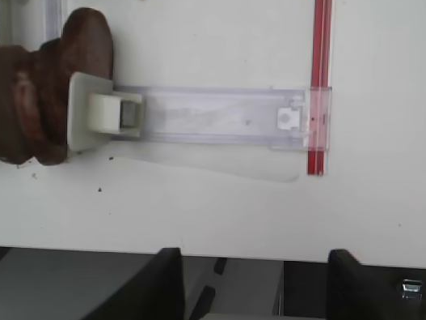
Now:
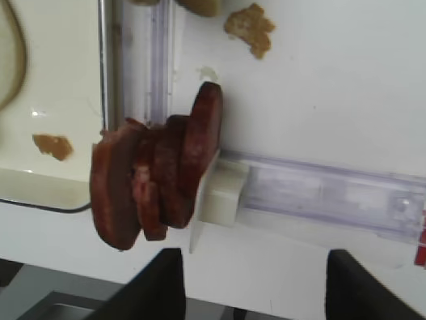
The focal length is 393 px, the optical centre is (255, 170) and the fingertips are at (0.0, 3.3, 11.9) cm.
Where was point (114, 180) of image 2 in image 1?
out of view
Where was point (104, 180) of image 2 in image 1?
out of view
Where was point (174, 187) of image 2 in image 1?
[53, 88]
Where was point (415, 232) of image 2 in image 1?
[300, 139]
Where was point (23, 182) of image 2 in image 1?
out of view
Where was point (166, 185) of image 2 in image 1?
[46, 88]
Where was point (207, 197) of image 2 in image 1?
[87, 102]
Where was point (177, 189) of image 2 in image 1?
[56, 91]
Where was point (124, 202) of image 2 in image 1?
[4, 107]
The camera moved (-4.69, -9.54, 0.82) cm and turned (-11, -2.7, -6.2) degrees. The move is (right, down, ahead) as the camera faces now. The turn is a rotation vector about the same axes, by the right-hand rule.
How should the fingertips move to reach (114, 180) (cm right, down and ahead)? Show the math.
Match in image 1: out of view, so can't triangulate
Depth ≈ 17.2 cm
Right of the camera = (x - centre x) · depth / focal length = (114 - 255) · 17.2 / 393 = -6.2 cm
Down from the camera = (y - centre y) · depth / focal length = (180 - 170) · 17.2 / 393 = 0.4 cm
From the fingertips = (right, down, depth) - fingertips = (-6.2, 0.4, 17.2) - (0.0, 3.3, 11.9) = (-6.2, -2.9, 5.3) cm
If I closed now, would that point be between the fingertips? no
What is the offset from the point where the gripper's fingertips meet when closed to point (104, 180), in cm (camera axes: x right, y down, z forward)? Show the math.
Match in image 1: out of view, so can't triangulate
Depth ≈ 16.8 cm
Right of the camera = (x - centre x) · depth / focal length = (104 - 255) · 16.8 / 393 = -6.5 cm
Down from the camera = (y - centre y) · depth / focal length = (180 - 170) · 16.8 / 393 = 0.4 cm
From the fingertips = (right, down, depth) - fingertips = (-6.5, 0.4, 16.8) - (0.0, 3.3, 11.9) = (-6.5, -2.9, 4.9) cm
If I closed now, would that point be between the fingertips? no
